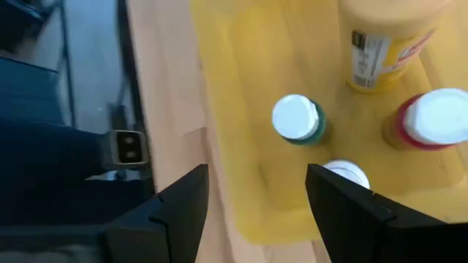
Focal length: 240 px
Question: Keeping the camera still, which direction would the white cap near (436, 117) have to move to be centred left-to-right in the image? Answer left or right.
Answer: left

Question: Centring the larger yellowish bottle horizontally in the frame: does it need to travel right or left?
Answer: left

